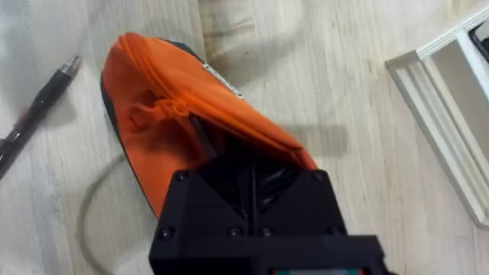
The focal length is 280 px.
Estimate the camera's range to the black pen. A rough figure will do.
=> 0.22 metres
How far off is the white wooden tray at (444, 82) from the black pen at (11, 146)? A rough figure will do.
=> 0.37 metres
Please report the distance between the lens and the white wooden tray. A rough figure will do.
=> 0.25 metres
